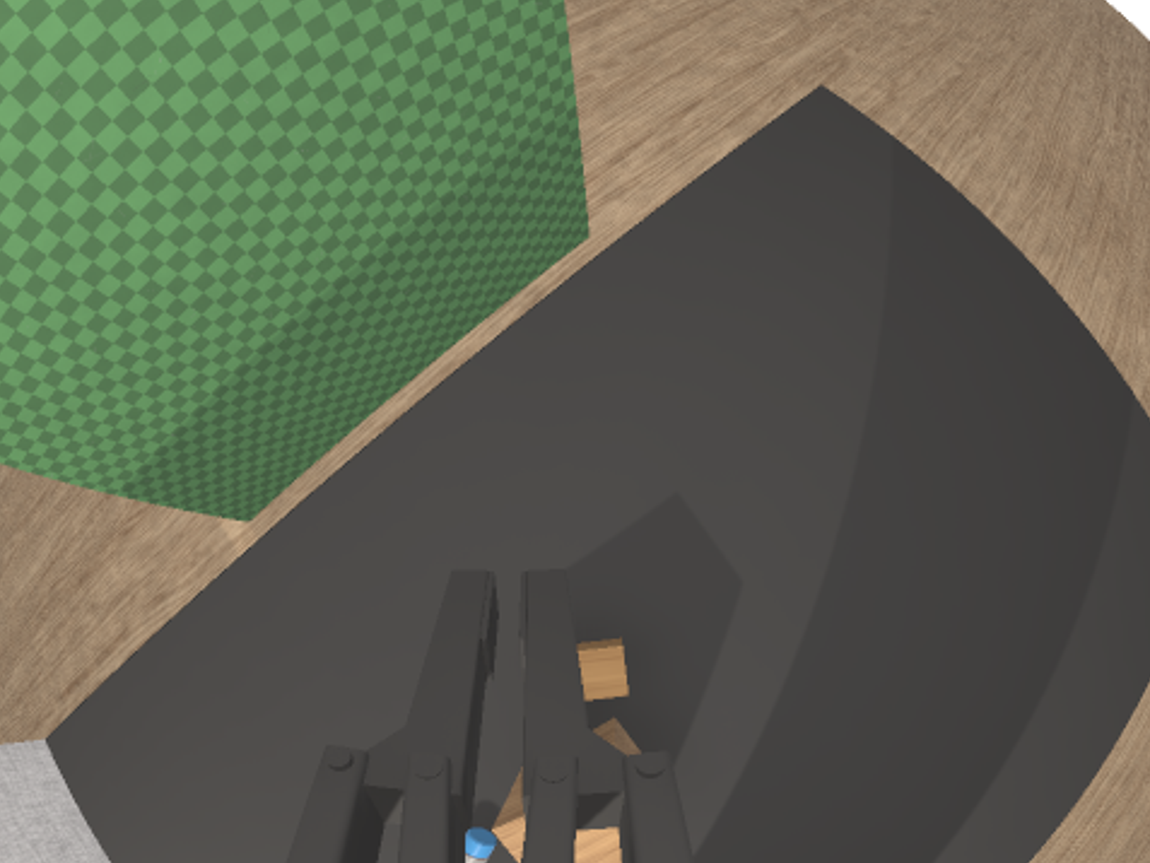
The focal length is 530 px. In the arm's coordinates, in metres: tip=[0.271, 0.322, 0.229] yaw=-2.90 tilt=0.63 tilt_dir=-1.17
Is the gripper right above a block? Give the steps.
Block: at (603, 668)
Spot straight below the gripper: (560, 573)
Offset right in the image ~ 0.021 m
Offset up in the image ~ -0.045 m
Image right, in the arm's axes = (cos(yaw), sin(yaw)) = (cos(-2.90), sin(-2.90)) = (-0.971, -0.239)
Image up, in the arm's axes = (-sin(yaw), cos(yaw)) = (0.239, -0.971)
Move = offset right * image right + offset up * image up = 0.021 * (-0.971, -0.239) + (-0.045) * (0.239, -0.971) = (-0.031, 0.039) m
Goal = tip + move = (0.271, 0.322) + (-0.031, 0.039) = (0.240, 0.361) m
Distance to move = sqrt((-0.031)**2 + 0.039**2) = 0.050 m
Lined up (within 0.02 m)? 0.050 >= 0.02, so no
